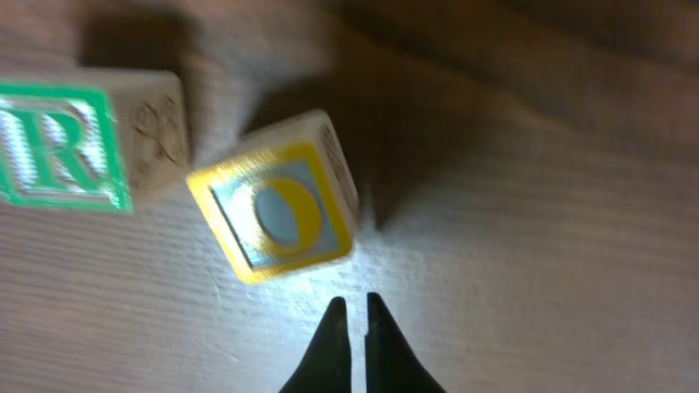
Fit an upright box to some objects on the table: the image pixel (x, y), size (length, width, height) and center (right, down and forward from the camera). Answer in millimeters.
- yellow letter block: [285, 200], [31, 31, 31], [-15, -2, 91] mm

